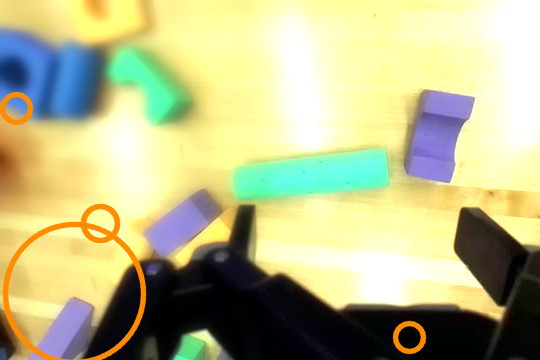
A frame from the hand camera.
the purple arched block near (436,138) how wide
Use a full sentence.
A gripper closing on the purple arched block near (436,138) needs an opening of about 0.041 metres.
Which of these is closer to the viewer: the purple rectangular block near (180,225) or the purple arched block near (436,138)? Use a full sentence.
Out of the purple rectangular block near (180,225) and the purple arched block near (436,138), closest to the camera is the purple arched block.
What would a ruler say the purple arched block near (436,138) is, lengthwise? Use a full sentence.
The real-world length of the purple arched block near (436,138) comes to approximately 0.075 metres.
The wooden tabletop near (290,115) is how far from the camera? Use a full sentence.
The z-distance from the camera to the wooden tabletop near (290,115) is 0.378 metres.
